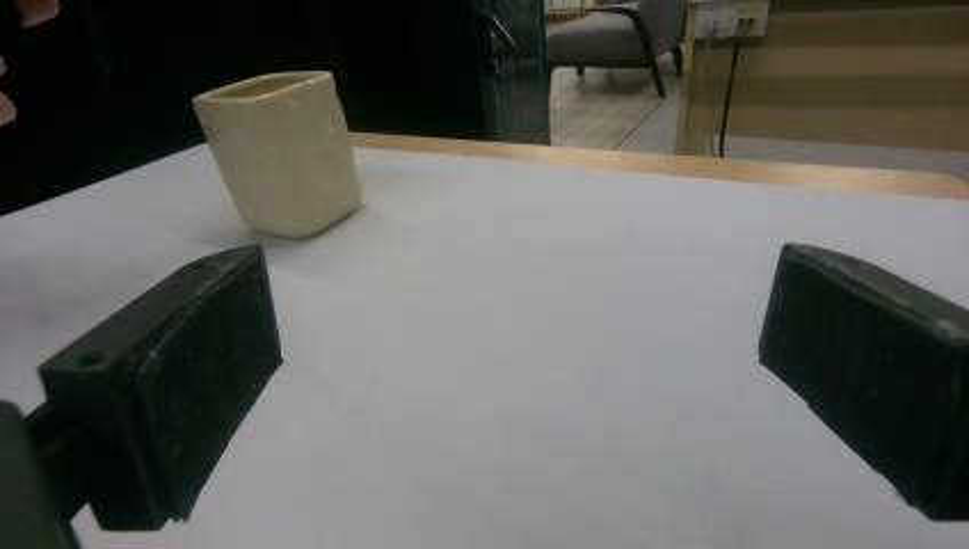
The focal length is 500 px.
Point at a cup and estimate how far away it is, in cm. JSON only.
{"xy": [270, 117], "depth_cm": 33.0}
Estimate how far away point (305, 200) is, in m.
0.366
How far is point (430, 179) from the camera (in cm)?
46.6
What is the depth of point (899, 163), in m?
1.249
